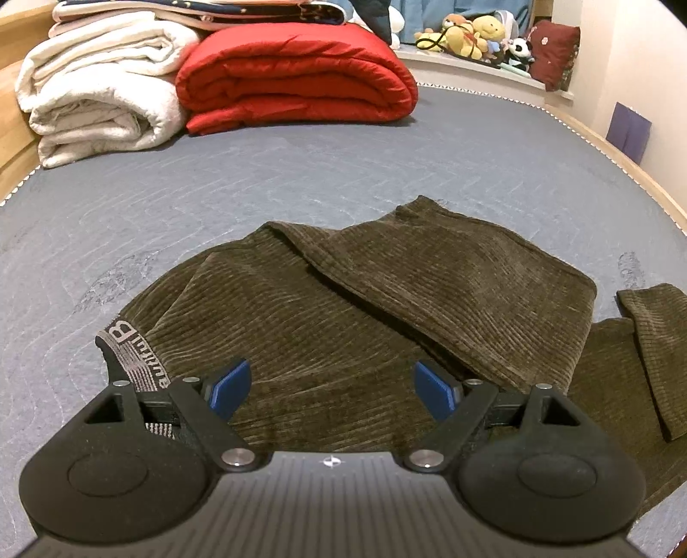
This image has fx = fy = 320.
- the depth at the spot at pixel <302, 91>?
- It's 0.641m away.
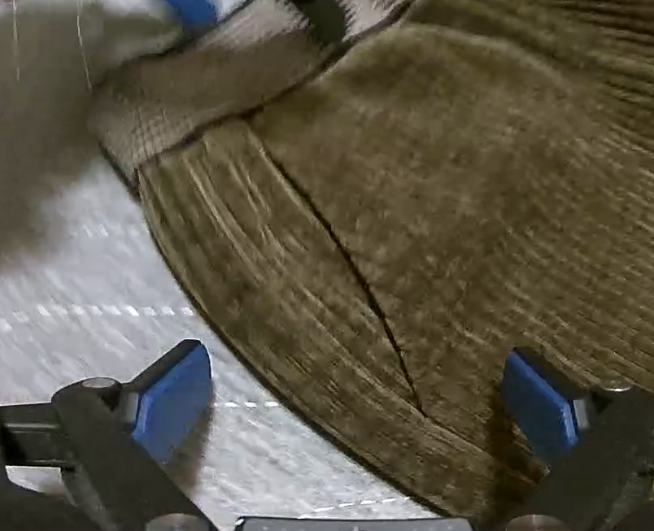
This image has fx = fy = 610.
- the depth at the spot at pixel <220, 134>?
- It's 0.212m away.
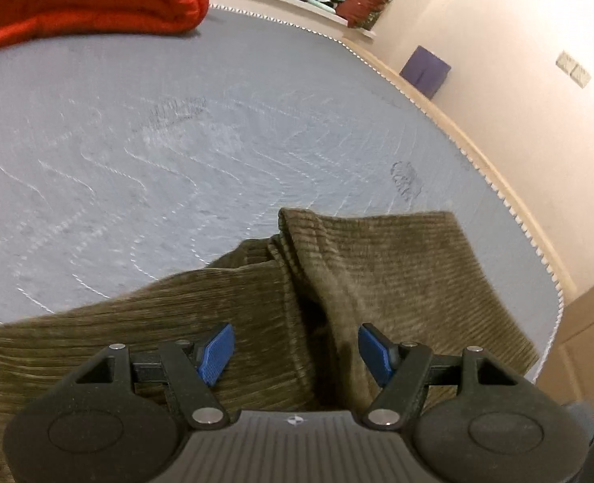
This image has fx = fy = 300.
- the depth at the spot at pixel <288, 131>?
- It's 0.433m away.
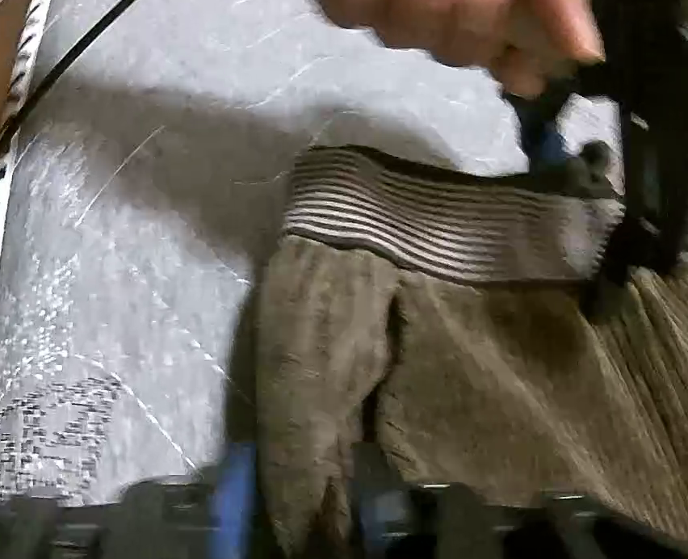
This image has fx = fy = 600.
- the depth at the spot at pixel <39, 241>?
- It's 0.194m away.
